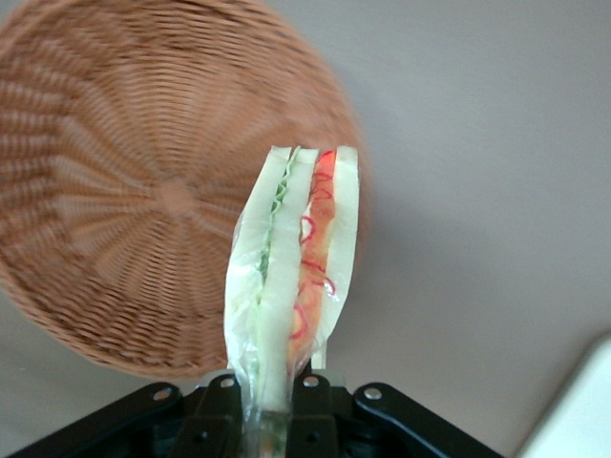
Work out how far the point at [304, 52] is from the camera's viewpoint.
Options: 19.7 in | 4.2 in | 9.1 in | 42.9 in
9.1 in
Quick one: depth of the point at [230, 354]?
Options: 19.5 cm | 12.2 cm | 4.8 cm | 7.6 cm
12.2 cm
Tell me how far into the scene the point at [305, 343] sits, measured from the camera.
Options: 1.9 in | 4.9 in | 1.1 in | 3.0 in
4.9 in
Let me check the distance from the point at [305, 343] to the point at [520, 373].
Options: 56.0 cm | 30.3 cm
30.3 cm
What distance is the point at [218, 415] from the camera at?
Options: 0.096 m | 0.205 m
0.096 m
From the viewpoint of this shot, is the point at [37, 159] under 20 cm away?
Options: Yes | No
No
